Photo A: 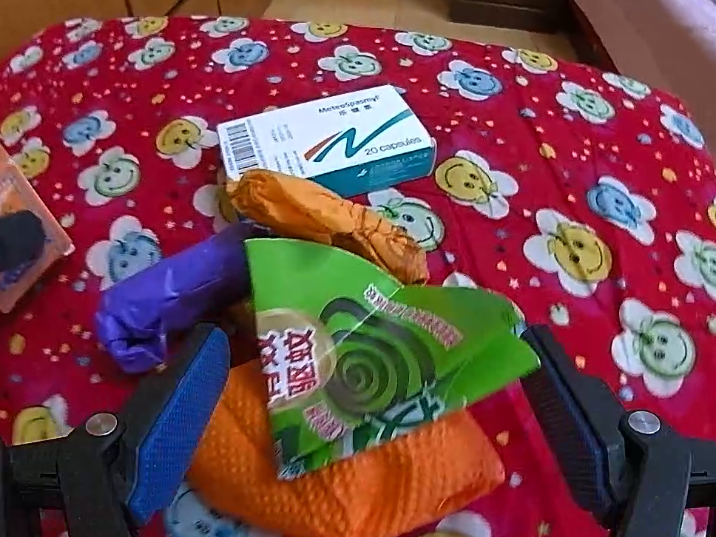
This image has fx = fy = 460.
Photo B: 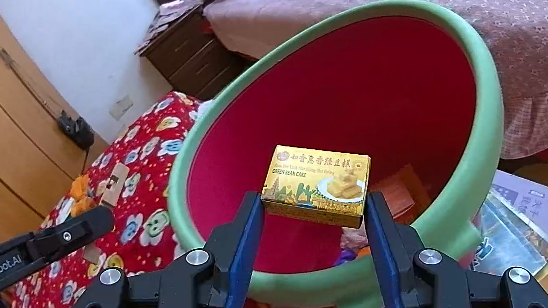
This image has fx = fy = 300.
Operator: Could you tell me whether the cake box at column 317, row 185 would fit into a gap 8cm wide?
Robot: Yes
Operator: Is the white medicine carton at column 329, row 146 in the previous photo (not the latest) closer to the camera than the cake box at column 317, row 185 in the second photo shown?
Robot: No
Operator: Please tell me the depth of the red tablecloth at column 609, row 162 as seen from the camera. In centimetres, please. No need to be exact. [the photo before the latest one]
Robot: Approximately 22cm
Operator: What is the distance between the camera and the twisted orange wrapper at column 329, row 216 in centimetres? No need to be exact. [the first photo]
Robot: Approximately 13cm
